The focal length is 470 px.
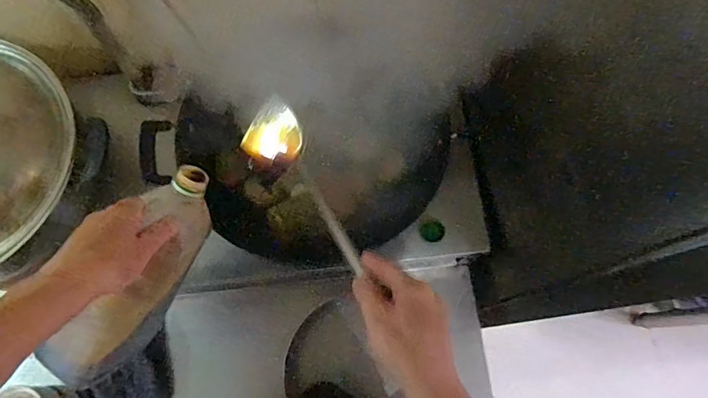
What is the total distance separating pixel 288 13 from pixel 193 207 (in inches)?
14.11

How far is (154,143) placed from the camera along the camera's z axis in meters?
0.659

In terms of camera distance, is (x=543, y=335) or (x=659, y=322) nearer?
(x=659, y=322)

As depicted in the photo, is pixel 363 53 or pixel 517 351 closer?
pixel 363 53

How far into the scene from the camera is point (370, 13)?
702 mm

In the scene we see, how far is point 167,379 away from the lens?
0.773m

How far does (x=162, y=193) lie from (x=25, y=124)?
30.2 centimetres

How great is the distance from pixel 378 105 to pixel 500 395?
1.263m

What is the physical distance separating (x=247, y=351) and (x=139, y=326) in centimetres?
29.3

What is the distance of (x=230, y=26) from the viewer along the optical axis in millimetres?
719

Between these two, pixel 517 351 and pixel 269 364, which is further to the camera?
pixel 517 351

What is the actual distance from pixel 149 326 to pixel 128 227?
0.163 metres

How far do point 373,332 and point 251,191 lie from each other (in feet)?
1.147

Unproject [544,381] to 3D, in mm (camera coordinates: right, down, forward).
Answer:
(607, 584, 1498)

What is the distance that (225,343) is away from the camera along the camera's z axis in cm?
79.1

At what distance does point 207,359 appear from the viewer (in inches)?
30.89

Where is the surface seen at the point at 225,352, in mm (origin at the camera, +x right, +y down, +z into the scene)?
(-217, 258, 789)

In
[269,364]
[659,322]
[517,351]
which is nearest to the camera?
[269,364]

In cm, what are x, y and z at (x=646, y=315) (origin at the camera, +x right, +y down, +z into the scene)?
(80.2, 31.8, 128.7)

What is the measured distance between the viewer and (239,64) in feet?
2.406

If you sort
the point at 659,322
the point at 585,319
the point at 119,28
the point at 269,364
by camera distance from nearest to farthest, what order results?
the point at 119,28 → the point at 269,364 → the point at 659,322 → the point at 585,319

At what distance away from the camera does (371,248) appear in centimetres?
63.3

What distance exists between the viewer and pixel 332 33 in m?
0.708
